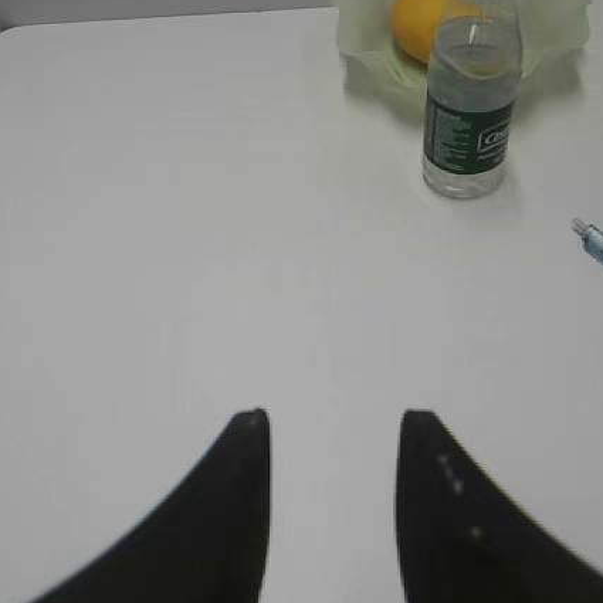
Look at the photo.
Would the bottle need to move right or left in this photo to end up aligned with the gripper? left
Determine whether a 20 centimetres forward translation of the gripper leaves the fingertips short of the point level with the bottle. yes
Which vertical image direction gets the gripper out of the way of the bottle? down
